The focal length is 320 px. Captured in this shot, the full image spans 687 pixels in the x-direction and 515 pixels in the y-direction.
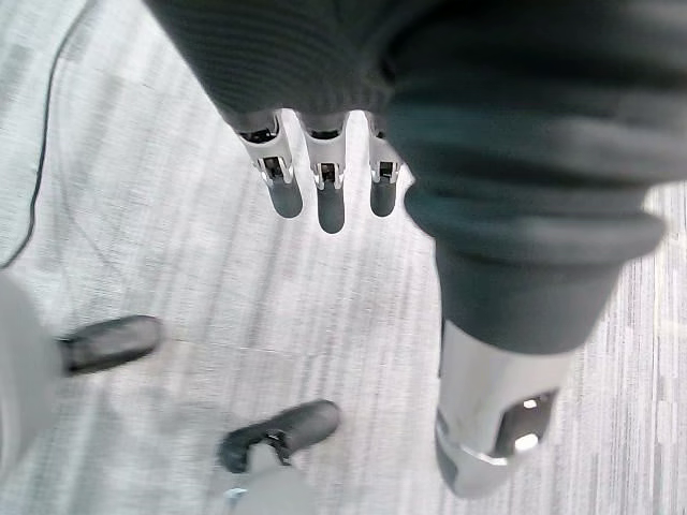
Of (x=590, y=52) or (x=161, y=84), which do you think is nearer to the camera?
(x=590, y=52)

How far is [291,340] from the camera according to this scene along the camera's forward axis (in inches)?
22.63

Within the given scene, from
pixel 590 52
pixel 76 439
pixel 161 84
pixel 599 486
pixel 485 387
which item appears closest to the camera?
pixel 590 52

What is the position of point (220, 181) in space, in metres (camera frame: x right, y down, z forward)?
(-0.237, -0.152, 0.574)

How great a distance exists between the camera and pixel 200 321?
53.3cm

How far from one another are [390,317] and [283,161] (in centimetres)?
55.0

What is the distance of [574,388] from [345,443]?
0.599m

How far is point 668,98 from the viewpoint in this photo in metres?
0.038

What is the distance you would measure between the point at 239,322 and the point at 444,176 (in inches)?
21.95

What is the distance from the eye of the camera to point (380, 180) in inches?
5.21

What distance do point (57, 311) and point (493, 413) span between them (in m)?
0.620

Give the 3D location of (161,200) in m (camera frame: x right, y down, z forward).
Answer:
(-0.322, -0.112, 0.540)

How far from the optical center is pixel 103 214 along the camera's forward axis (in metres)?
0.511

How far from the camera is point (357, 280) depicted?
0.634 metres

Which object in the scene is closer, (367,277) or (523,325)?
(523,325)

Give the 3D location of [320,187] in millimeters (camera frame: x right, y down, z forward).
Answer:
(-16, -39, 158)

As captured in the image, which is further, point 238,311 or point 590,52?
point 238,311

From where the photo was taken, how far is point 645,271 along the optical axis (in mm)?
961

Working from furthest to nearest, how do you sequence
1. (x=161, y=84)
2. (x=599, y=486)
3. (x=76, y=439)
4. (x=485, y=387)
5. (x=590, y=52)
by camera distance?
(x=599, y=486) > (x=161, y=84) > (x=76, y=439) > (x=485, y=387) > (x=590, y=52)

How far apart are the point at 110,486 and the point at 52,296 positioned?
11.44 inches

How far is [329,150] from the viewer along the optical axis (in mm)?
114

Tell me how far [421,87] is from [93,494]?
66.6cm

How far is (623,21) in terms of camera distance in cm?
3.4
